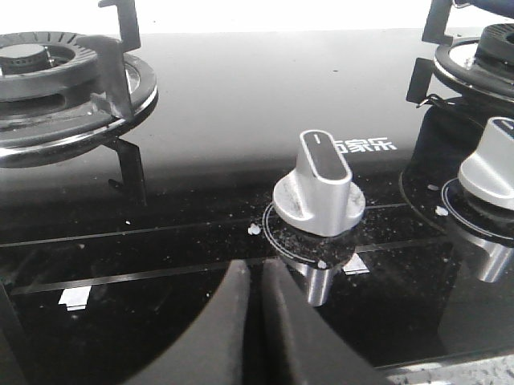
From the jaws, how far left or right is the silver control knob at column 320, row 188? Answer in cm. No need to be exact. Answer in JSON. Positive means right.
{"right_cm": 3}
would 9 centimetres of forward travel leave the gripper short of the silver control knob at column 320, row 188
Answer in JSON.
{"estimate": false}
